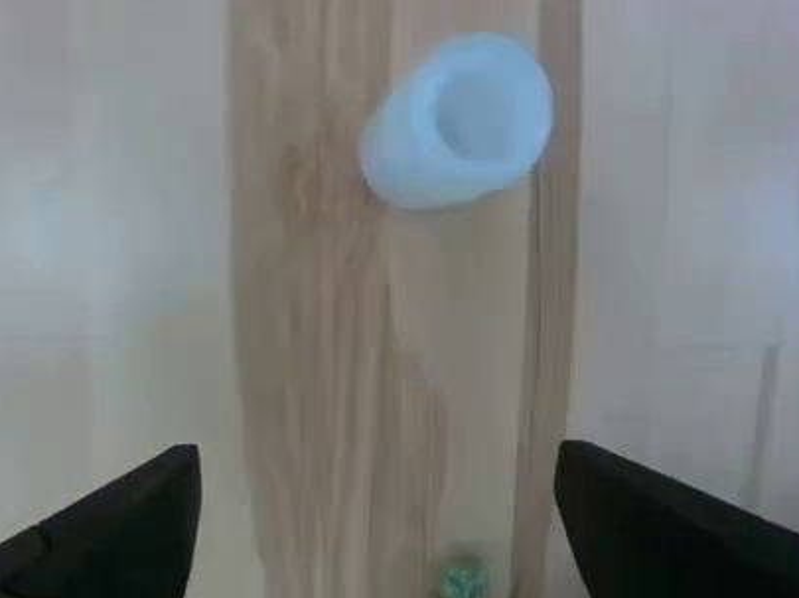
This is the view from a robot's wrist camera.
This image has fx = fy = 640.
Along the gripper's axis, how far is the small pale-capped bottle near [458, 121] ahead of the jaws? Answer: Something like 4.0 cm.
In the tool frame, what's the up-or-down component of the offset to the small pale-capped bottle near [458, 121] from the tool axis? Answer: I'd say 5.7 cm up.
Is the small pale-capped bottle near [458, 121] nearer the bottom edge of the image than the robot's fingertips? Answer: No.
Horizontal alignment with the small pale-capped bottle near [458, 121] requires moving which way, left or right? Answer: From what I can see, right.
